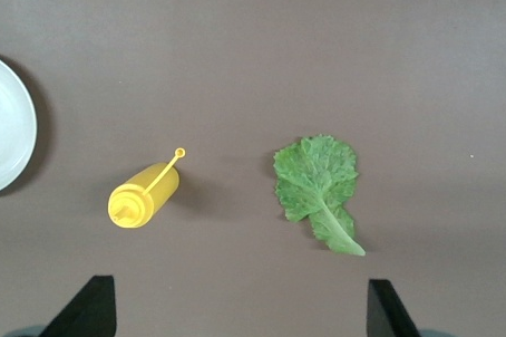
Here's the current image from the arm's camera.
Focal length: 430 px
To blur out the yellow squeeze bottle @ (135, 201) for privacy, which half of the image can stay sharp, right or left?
Right.

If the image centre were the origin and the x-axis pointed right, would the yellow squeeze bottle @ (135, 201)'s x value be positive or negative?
Negative.

